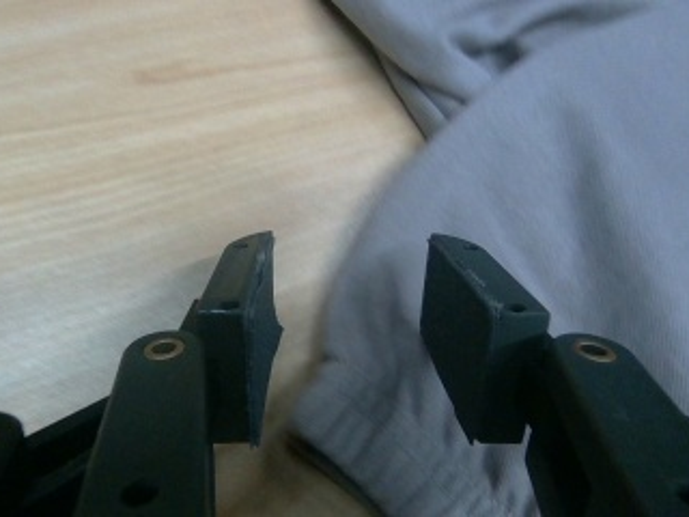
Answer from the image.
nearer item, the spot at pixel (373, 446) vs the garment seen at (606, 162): The spot at pixel (373, 446)
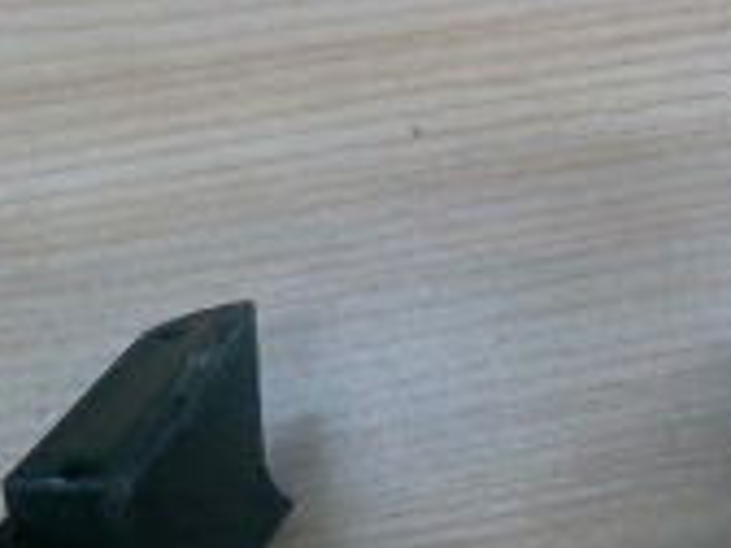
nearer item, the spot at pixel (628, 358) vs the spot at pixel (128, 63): The spot at pixel (628, 358)
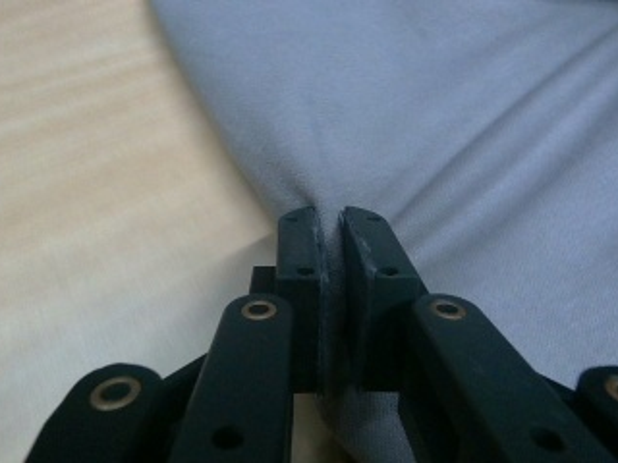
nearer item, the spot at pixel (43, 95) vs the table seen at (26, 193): The table seen at (26, 193)
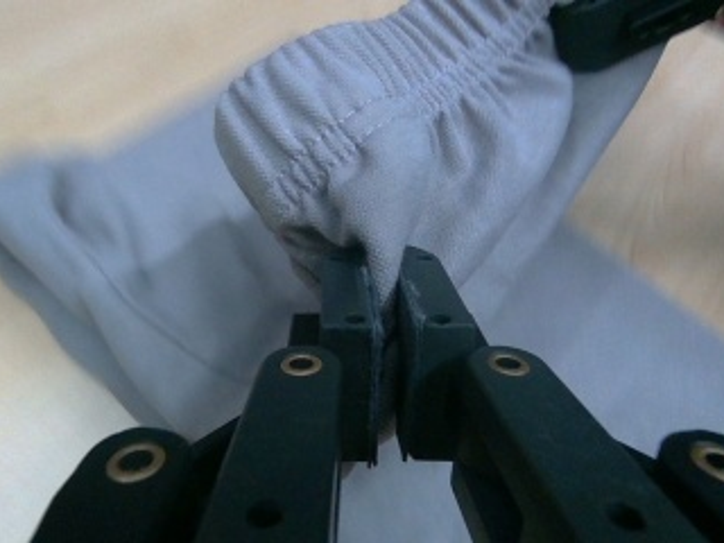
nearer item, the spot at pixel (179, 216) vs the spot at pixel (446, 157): The spot at pixel (446, 157)
